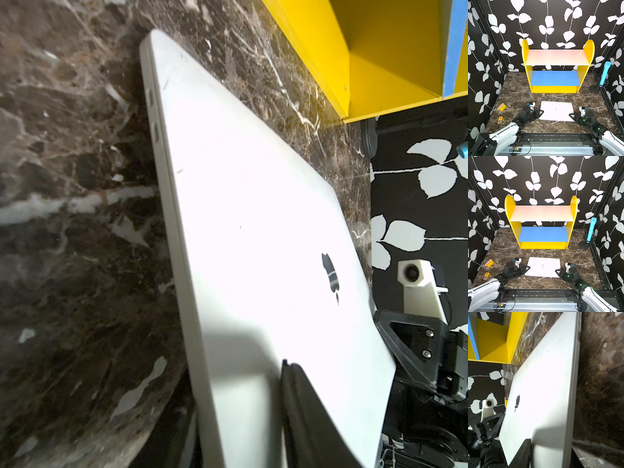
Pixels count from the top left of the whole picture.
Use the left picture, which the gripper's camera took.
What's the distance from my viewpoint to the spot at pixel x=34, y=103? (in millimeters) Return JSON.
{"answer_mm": 91}
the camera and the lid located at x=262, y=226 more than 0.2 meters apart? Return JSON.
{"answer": false}
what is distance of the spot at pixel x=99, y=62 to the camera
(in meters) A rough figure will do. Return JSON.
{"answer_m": 0.11}
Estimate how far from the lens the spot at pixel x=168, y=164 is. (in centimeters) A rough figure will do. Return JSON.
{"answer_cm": 9}
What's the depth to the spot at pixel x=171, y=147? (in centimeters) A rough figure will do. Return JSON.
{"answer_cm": 10}
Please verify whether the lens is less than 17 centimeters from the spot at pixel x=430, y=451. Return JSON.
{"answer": false}
